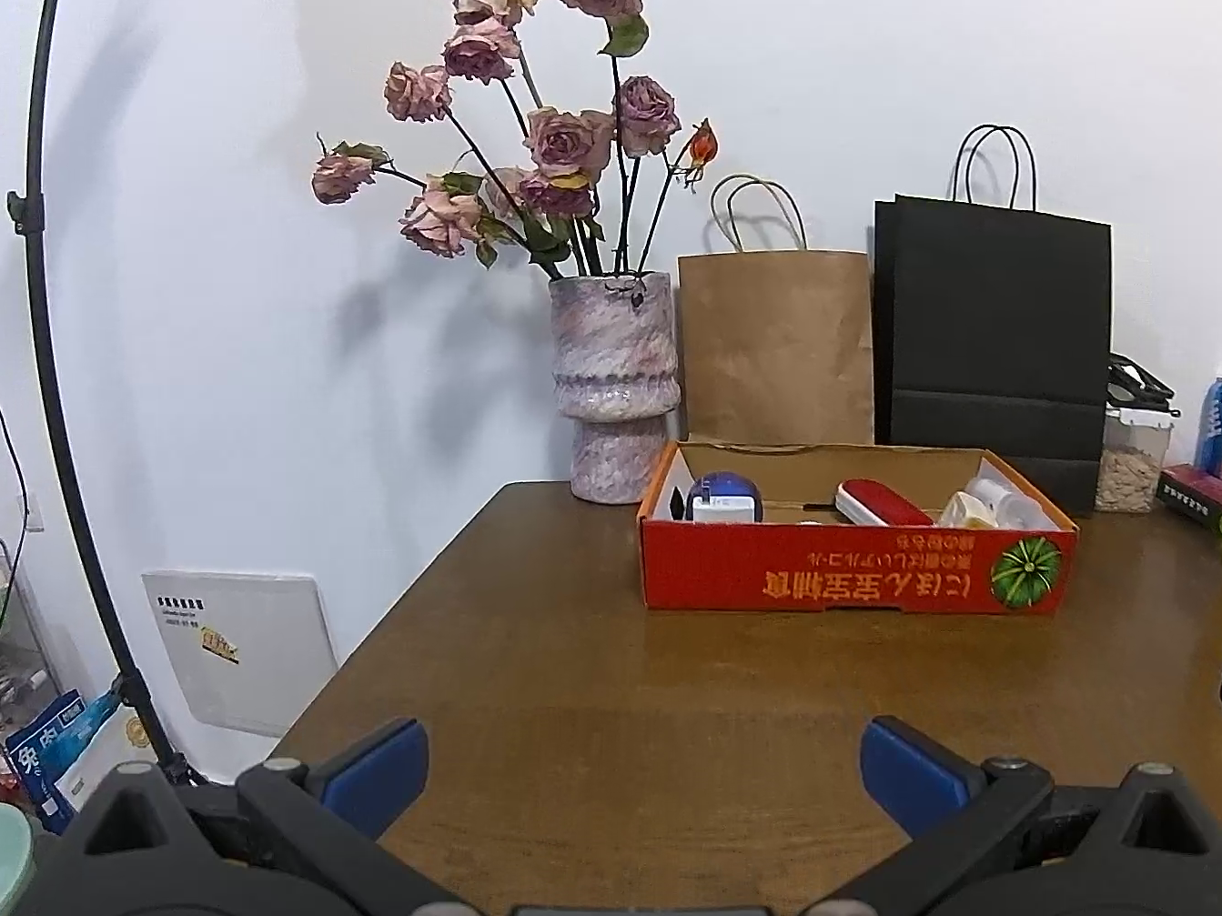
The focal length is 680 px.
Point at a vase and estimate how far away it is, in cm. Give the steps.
Pixel: (616, 385)
Endpoints: (556, 394), (678, 384)
Apparent span = √((678 − 556)² + (394 − 384)²) = 122 px
Actual span ≈ 12.4 cm
Depth = focal length × actual span ÷ apparent span = 680 × 12.4 ÷ 122 = 69.1 cm
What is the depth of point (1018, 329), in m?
0.589
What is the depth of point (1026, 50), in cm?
53.8
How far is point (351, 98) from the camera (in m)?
0.658
